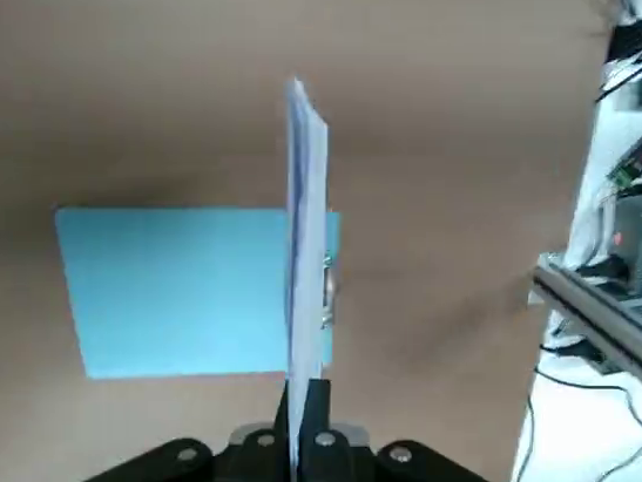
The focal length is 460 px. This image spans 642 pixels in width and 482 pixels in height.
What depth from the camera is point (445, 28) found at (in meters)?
0.478

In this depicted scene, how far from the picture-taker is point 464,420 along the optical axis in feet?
2.197

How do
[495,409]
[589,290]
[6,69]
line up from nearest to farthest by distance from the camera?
[6,69]
[589,290]
[495,409]

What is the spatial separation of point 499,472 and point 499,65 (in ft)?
2.035

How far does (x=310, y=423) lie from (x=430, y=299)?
492 mm

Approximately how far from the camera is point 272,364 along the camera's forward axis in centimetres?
59.3

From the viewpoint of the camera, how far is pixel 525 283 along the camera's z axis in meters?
0.598

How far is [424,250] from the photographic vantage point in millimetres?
563

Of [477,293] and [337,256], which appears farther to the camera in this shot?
[477,293]

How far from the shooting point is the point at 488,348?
2.063 feet

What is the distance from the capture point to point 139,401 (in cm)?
58.9

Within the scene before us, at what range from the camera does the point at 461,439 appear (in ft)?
2.239

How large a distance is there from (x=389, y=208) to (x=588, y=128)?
257 mm

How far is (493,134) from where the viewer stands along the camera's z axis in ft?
1.717

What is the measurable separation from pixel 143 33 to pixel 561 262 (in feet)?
1.837

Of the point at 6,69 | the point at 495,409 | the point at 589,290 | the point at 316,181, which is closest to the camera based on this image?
the point at 316,181

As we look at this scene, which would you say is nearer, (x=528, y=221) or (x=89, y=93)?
(x=89, y=93)

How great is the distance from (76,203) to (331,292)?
0.991ft

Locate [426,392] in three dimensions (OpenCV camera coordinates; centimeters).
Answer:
(15.2, 21.8, 64.2)

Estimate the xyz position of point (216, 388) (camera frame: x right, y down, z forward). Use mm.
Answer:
(-137, 195, 596)

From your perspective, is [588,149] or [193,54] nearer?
[193,54]

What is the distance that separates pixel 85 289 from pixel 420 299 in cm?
40.6

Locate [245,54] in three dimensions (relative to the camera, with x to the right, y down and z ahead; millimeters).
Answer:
(-75, -187, 464)
